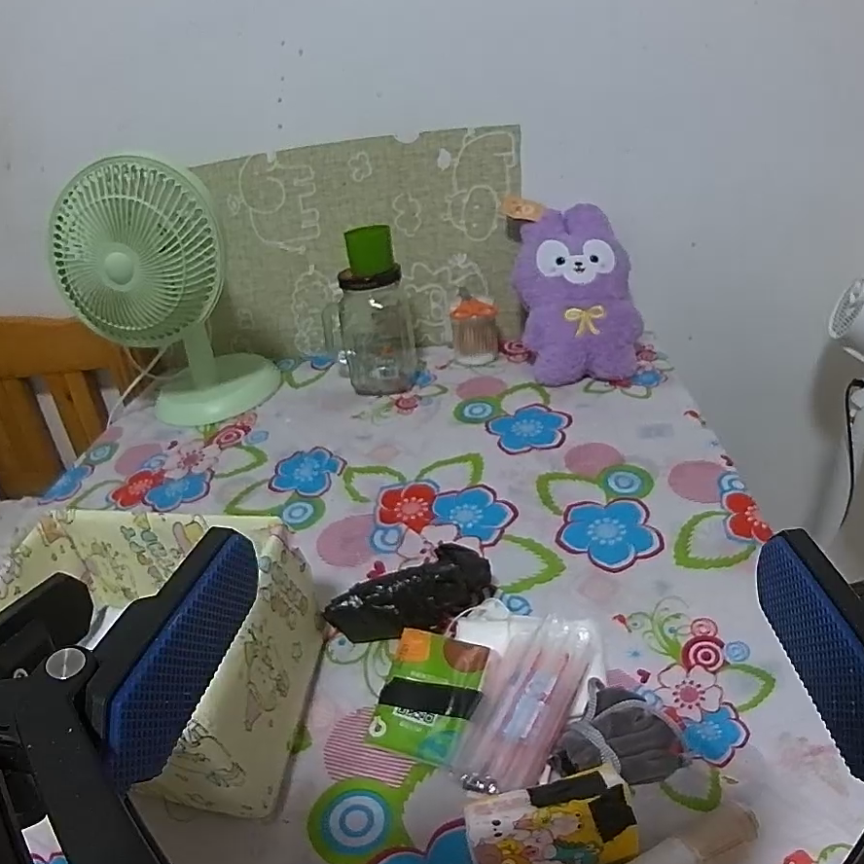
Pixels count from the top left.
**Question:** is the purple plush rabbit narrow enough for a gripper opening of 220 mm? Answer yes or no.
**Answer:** Yes.

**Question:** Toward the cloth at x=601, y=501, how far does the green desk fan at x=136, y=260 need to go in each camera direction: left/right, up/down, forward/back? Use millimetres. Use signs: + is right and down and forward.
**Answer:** 454, 218, -38

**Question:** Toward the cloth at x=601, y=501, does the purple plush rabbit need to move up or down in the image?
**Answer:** down

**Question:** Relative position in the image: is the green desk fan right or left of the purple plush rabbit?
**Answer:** left

